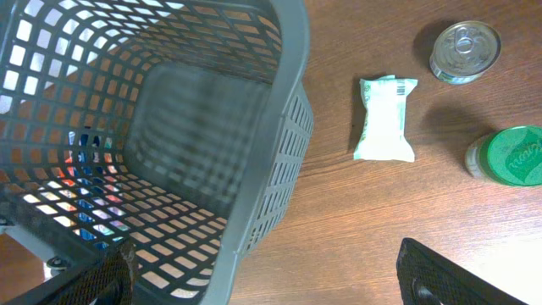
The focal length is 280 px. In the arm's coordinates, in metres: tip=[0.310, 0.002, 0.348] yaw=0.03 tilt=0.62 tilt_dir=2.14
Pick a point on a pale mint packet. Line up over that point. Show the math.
Pale mint packet: pixel (383, 145)
Going straight down, the gripper lands at: (349, 194)
Offset right in the image ≈ 0.050 m
Offset up in the image ≈ 0.073 m
Image right, in the arm's axes = (cos(yaw), sin(yaw)) = (cos(0.03), sin(0.03)) = (1.000, 0.030)
Image up, in the arm's axes = (-sin(yaw), cos(yaw)) = (-0.030, 1.000)
Move = offset right × image right + offset up × image up = 0.050 × (1.000, 0.030) + 0.073 × (-0.030, 1.000) = (0.048, 0.074) m
Target = tip + move = (0.310, 0.002) + (0.048, 0.074) = (0.358, 0.076) m
Length of the move = √(0.048² + 0.074²) = 0.088 m
Already lined up (within 0.02 m)? 0.088 ≥ 0.02, so no
